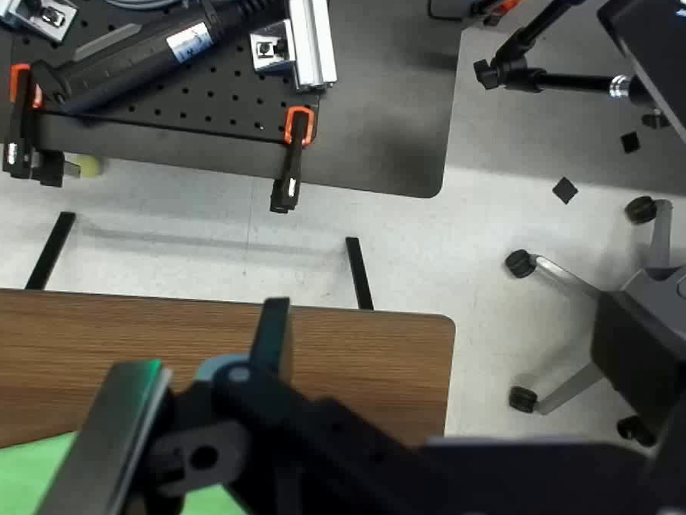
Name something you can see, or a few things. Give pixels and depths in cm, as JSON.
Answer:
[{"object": "black side table", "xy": [382, 132], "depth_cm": 62.4}]

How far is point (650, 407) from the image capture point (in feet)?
0.418

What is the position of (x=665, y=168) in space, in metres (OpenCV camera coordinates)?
(0.864, -0.238, 1.480)

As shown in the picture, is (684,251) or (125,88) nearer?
(125,88)

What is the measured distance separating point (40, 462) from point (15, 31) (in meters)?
0.458

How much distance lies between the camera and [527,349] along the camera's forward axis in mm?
1467

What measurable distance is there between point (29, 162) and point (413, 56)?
0.411 m

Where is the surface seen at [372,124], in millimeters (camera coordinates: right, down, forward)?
(33, -148, 622)

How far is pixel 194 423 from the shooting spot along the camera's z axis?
0.106 meters

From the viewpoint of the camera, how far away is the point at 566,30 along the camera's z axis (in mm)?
1387

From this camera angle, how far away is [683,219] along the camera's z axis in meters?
1.505

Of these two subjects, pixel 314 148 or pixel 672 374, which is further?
pixel 314 148

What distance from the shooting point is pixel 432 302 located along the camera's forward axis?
1404mm

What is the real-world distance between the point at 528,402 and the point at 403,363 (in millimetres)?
880

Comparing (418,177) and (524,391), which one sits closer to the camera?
(418,177)

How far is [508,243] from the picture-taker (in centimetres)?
142.3

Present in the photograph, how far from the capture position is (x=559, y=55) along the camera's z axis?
1.393m

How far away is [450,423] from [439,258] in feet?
1.445
